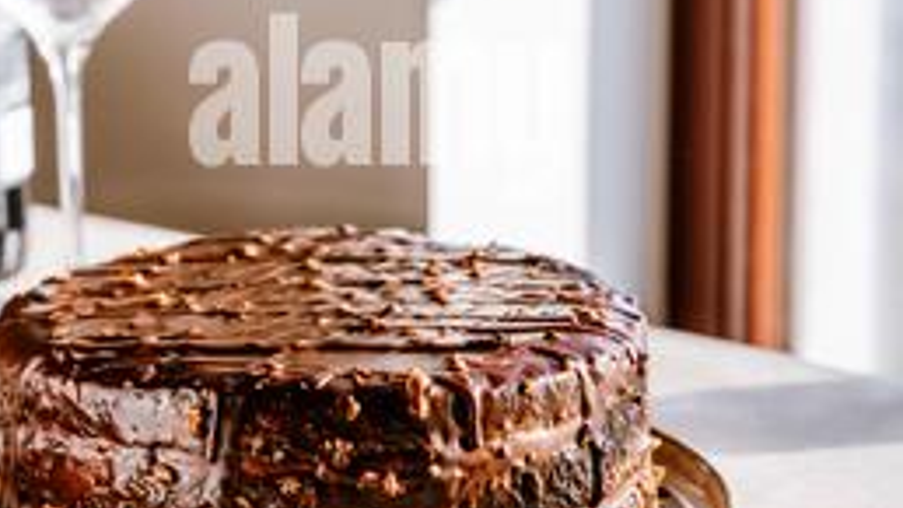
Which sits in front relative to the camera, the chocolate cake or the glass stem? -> The chocolate cake
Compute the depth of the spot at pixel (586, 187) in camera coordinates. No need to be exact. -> 1.6 m
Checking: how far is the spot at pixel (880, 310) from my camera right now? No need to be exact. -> 1.7 m
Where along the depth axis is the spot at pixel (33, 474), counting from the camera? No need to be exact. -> 1.0 m
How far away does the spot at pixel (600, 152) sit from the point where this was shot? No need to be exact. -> 1.6 m
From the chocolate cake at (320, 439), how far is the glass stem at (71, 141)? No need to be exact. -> 0.3 m
